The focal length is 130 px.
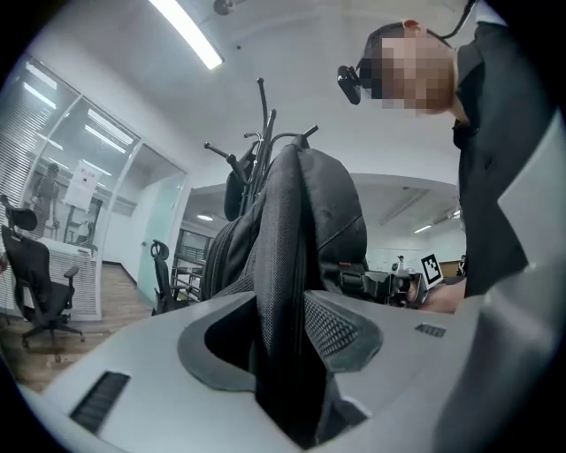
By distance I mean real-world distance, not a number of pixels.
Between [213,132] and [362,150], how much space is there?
2.418 metres

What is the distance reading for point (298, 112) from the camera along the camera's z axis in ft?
5.560

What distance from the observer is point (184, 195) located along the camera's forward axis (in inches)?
70.35

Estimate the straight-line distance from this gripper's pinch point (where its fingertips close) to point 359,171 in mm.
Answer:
1466

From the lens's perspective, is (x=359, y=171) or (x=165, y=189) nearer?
(x=359, y=171)

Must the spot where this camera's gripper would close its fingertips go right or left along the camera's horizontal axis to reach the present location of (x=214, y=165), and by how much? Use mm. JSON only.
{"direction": "left", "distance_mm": 1110}

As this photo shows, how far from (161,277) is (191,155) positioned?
1918 millimetres

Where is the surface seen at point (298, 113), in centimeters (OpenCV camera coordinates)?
(26.2, -173.2, 169.1)

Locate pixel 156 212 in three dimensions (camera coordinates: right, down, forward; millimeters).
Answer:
(-1885, -204, 1590)

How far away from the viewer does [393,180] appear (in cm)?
110.8

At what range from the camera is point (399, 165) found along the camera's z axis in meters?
1.069

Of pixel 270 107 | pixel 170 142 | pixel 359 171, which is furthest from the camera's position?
pixel 270 107

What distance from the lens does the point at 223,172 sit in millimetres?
1813

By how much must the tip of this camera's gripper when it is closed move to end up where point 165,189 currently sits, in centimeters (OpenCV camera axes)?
(-179.0, -61.6, 153.7)

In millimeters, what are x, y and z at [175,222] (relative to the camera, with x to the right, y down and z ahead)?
(-1575, -55, 1689)

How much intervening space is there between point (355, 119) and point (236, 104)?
70.62 inches

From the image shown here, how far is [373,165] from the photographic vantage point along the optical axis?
116.1 cm

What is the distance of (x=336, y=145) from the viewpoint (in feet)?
4.504

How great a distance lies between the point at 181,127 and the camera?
5.000 ft

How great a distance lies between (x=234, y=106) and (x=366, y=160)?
2.089 meters

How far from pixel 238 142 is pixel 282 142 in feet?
2.768

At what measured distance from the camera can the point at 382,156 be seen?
116.1 cm

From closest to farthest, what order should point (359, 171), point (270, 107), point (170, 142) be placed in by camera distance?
point (359, 171) < point (170, 142) < point (270, 107)

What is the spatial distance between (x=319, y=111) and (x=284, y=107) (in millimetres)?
588

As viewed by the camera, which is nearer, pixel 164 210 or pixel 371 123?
pixel 371 123

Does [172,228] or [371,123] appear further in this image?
[172,228]
